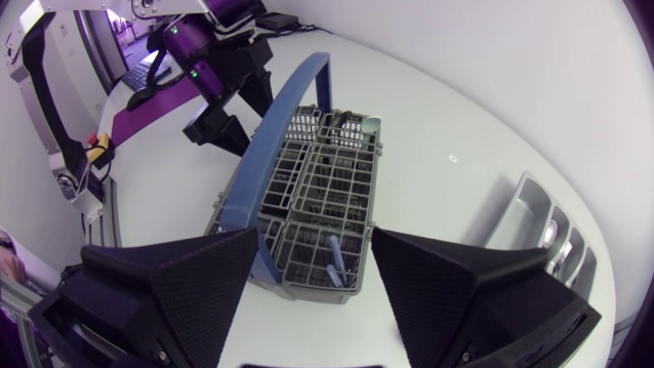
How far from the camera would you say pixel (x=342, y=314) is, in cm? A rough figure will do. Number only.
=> 26
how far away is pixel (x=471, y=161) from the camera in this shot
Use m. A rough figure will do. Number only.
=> 0.40
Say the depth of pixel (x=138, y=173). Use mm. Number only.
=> 394
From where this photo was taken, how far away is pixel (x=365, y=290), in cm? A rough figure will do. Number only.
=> 28
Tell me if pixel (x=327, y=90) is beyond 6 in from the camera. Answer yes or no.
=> yes
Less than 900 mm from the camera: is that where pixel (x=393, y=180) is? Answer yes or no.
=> yes
